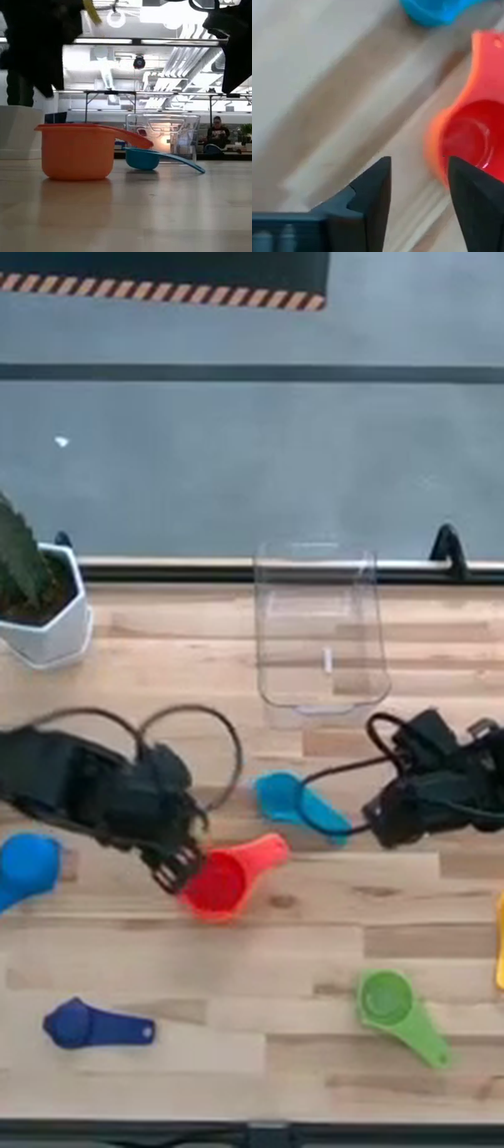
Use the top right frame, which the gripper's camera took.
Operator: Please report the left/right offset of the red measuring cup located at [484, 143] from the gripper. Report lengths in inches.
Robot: About 2.7 inches to the right, I think.
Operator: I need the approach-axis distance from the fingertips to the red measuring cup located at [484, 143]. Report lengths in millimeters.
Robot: About 103 millimeters along the axis.
